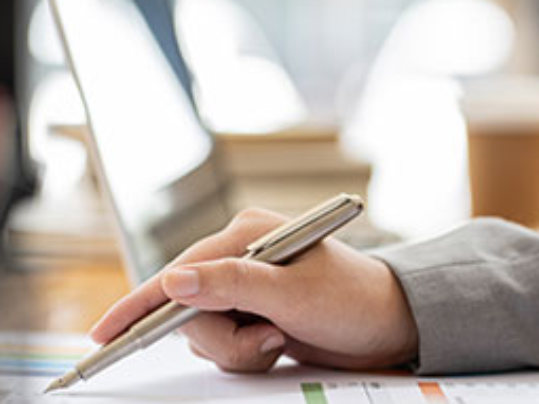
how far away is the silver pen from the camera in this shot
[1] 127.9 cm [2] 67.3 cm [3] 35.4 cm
[2]
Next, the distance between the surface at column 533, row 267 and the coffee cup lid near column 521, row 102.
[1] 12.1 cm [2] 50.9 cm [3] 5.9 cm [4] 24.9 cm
[2]
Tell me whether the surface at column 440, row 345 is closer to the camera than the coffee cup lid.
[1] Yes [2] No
[1]
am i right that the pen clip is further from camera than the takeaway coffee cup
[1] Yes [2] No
[2]
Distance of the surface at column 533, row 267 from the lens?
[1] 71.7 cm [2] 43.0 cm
[1]
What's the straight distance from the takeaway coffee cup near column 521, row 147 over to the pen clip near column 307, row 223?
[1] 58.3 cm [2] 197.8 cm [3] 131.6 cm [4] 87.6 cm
[1]
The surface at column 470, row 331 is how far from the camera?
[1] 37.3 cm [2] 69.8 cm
[2]
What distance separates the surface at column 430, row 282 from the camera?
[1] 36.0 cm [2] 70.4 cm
[2]
